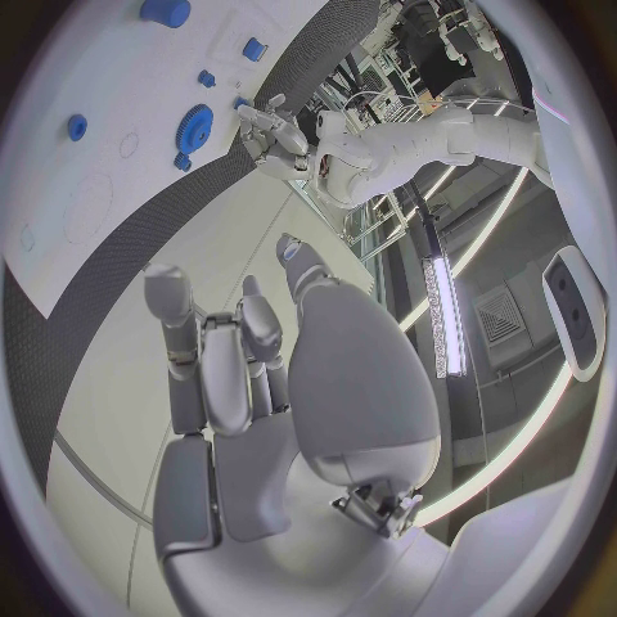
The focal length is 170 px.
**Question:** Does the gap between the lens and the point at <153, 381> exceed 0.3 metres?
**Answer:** yes

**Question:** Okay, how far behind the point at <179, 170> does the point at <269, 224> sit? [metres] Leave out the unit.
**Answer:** 1.030

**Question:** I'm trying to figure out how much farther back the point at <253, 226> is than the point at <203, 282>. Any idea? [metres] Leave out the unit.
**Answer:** 0.155

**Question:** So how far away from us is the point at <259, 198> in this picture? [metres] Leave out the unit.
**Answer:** 1.133

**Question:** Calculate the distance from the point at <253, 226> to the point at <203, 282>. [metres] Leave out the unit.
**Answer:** 0.462

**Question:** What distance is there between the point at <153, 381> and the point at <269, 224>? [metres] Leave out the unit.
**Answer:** 1.139

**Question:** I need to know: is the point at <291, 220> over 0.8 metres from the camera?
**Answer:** yes

